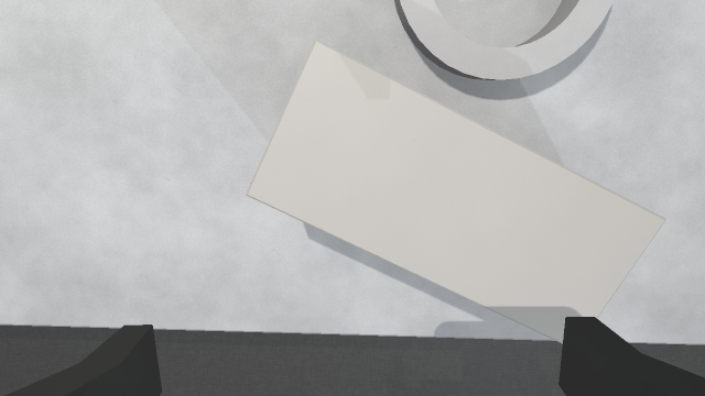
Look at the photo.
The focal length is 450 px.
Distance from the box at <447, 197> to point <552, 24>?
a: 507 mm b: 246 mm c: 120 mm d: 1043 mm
c
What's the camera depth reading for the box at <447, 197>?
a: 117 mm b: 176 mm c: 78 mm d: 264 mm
b
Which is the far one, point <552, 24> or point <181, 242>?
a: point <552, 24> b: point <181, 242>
b
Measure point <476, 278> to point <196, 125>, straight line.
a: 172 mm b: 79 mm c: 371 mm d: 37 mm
a
